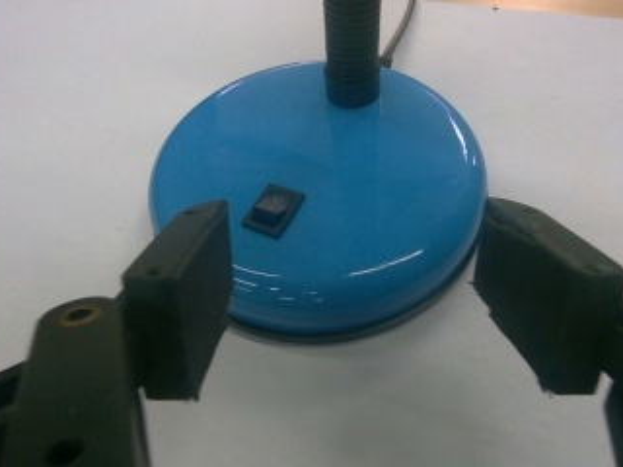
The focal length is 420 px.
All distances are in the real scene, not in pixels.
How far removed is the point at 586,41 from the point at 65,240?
0.299 metres

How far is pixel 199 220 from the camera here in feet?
0.301

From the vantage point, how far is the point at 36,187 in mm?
206

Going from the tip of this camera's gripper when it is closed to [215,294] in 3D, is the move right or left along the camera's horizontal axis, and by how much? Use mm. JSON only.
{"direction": "left", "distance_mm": 32}

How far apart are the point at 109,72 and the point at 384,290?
221 mm

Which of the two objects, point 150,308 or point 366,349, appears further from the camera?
point 366,349

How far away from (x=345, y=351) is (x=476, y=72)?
175mm

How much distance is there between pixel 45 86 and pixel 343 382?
9.67 inches

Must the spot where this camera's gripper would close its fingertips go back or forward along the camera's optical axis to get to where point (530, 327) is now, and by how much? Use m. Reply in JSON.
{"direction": "back", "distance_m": 0.029}

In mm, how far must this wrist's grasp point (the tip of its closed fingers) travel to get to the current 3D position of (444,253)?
48

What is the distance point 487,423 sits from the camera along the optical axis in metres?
0.132

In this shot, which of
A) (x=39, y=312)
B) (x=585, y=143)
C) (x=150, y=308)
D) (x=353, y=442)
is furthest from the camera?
(x=585, y=143)

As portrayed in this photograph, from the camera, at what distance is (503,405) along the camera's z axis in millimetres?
134

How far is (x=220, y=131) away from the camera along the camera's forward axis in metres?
0.181

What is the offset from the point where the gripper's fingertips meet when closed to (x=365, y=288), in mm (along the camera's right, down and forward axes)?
(5, 12, 28)

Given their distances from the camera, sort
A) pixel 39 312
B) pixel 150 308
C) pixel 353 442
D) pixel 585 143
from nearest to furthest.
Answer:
pixel 150 308
pixel 353 442
pixel 39 312
pixel 585 143

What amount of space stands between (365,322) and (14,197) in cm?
17.6

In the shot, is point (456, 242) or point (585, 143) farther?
point (585, 143)

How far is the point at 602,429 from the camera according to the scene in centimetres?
12.8

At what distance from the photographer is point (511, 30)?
0.835 ft

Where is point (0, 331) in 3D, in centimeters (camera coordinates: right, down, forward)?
(-11.8, 3.7, 16.3)

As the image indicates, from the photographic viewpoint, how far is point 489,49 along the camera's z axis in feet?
0.800

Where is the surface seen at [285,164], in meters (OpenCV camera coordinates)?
(-0.010, -0.027, 0.168)

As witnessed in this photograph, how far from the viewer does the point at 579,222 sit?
0.562 ft

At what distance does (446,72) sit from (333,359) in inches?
6.83

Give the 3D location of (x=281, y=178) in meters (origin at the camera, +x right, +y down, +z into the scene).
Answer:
(-0.011, -0.021, 0.164)

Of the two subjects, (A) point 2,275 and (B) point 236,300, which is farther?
(A) point 2,275
